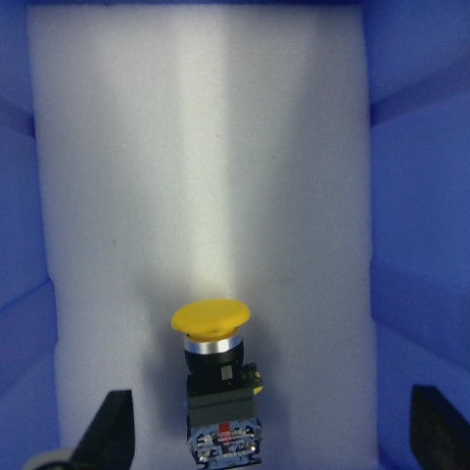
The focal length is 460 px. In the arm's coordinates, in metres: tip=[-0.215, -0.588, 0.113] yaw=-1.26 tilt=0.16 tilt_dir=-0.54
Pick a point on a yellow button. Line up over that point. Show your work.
Yellow button: pixel (209, 320)
Spot straight below the gripper: (246, 352)
Gap right in the picture ~ -0.018 m
Gap up in the picture ~ 0.017 m
Picture right, in the arm's axes = (cos(yaw), sin(yaw)) = (cos(-1.26), sin(-1.26)) = (0.306, -0.952)
Picture up, in the arm's axes = (-sin(yaw), cos(yaw)) = (0.952, 0.306)
Move = gap right * picture right + gap up * picture up = -0.018 * (0.306, -0.952) + 0.017 * (0.952, 0.306) = (0.011, 0.022) m
Target = tip + move = (-0.215, -0.588) + (0.011, 0.022) = (-0.204, -0.566) m
Length of the move = sqrt(0.011**2 + 0.022**2) = 0.025 m
Already lined up (within 0.02 m)? 0.025 >= 0.02, so no
